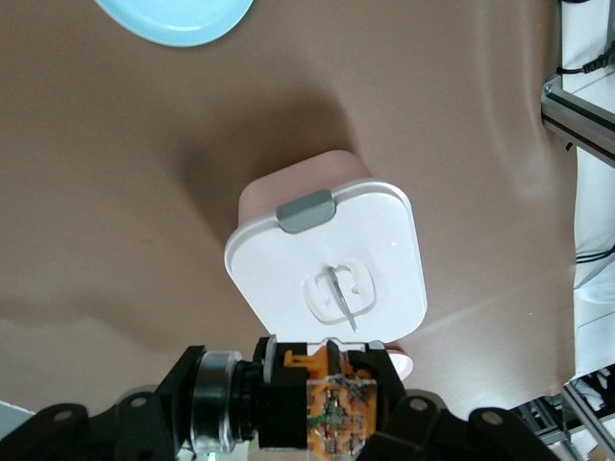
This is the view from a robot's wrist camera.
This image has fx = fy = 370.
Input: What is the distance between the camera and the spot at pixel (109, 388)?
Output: Around 81.2 centimetres.
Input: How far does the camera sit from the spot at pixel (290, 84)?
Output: Estimated at 47.7 centimetres.
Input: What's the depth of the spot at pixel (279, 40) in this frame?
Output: Roughly 44.3 centimetres.
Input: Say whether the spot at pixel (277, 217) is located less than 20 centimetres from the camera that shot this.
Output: no
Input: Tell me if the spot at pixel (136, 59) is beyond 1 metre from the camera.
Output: no
